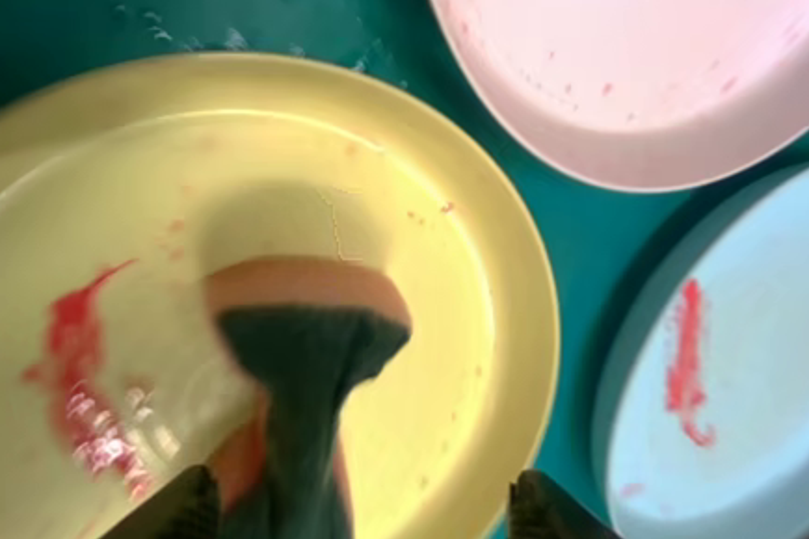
| the yellow-green plate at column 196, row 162 from gripper fingertips (centimetres) | 9.3 |
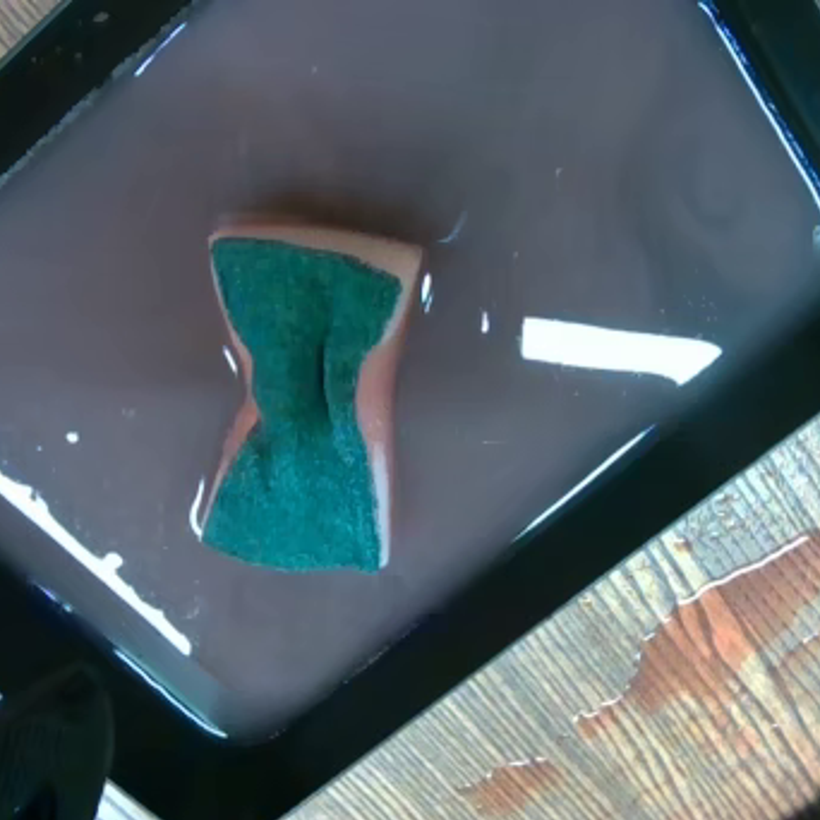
| the green-faced sponge from gripper fingertips (centimetres) | 13.3 |
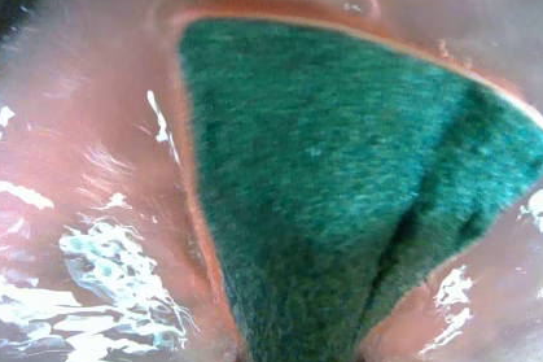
| the green sponge from gripper fingertips (centimetres) | 4.5 |
